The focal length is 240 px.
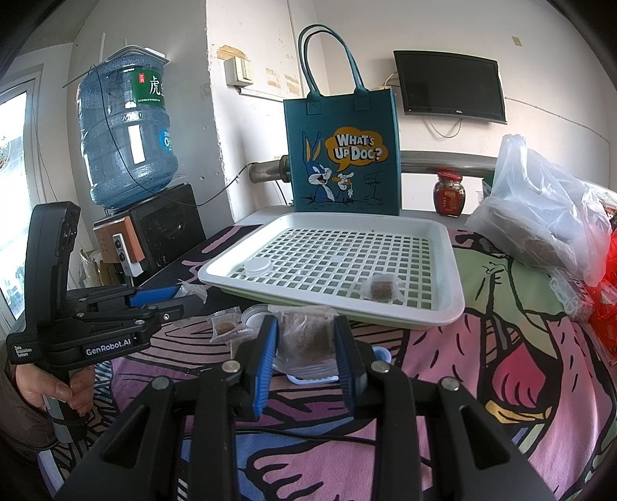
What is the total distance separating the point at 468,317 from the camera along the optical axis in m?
0.201

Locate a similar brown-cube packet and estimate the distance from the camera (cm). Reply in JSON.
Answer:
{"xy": [307, 341], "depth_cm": 11.4}

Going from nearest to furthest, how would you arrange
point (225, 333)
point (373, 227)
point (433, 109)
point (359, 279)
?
point (225, 333)
point (359, 279)
point (373, 227)
point (433, 109)

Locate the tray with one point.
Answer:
[444,308]

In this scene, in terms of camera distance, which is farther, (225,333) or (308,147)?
(308,147)

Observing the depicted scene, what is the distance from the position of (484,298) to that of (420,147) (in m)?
1.464

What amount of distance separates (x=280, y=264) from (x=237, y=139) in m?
0.450

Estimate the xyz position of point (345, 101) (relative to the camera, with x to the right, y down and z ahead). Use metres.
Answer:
(0.089, -0.348, 0.432)

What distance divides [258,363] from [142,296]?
0.165 meters

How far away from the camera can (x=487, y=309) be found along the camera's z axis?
0.668ft

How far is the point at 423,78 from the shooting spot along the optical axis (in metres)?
1.011

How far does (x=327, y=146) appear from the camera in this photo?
0.493 m

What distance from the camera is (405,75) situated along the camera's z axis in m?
1.041

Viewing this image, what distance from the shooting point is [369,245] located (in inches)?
14.07

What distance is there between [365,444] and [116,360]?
279mm

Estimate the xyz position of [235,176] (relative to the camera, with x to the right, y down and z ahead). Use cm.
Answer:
(-19.2, -23.2, 60.7)

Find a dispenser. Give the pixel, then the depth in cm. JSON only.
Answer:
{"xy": [123, 135], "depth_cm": 34.2}

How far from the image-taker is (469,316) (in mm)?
201

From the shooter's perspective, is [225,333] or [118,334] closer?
[118,334]

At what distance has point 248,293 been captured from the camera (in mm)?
248
